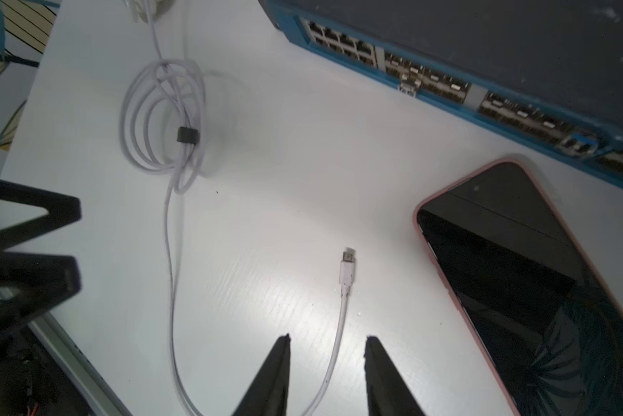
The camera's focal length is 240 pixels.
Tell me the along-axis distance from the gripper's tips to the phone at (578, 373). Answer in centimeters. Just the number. 2.3
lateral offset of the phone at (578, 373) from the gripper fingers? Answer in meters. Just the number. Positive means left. -0.143
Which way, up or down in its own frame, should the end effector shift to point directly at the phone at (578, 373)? down
